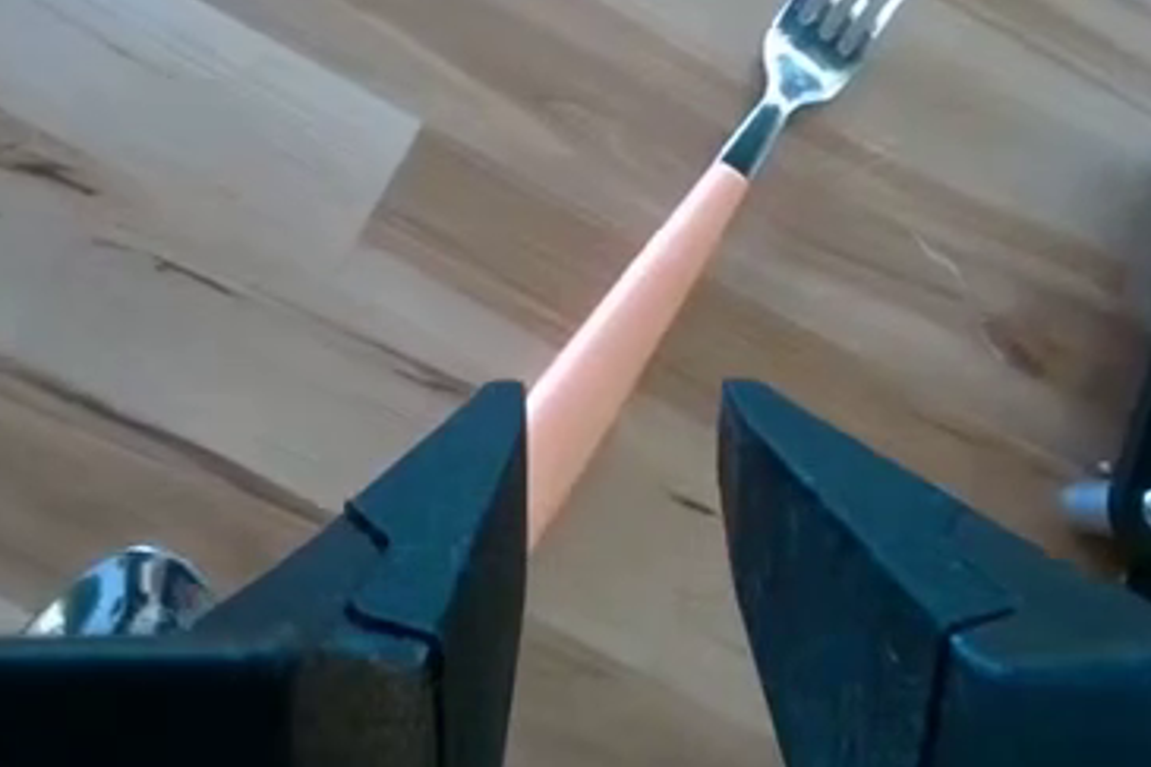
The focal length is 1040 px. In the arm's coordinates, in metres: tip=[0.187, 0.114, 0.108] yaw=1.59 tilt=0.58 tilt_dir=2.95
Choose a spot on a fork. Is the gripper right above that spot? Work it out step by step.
Fork: at (830, 20)
Where the gripper would land: (504, 442)
Gap right in the image ≈ 0.085 m
Gap up in the image ≈ 0.109 m
Image right, in the arm's axes = (cos(yaw), sin(yaw)) = (cos(1.59), sin(1.59)) = (-0.019, 1.000)
Image up, in the arm's axes = (-sin(yaw), cos(yaw)) = (-1.000, -0.019)
Move = gap right × image right + gap up × image up = 0.085 × (-0.019, 1.000) + 0.109 × (-1.000, -0.019) = (-0.111, 0.083) m
Target = tip + move = (0.187, 0.114) + (-0.111, 0.083) = (0.076, 0.197) m
Distance to move = √((-0.111)² + 0.083²) = 0.139 m
Lined up (within 0.02 m)? 0.139 ≥ 0.02, so no
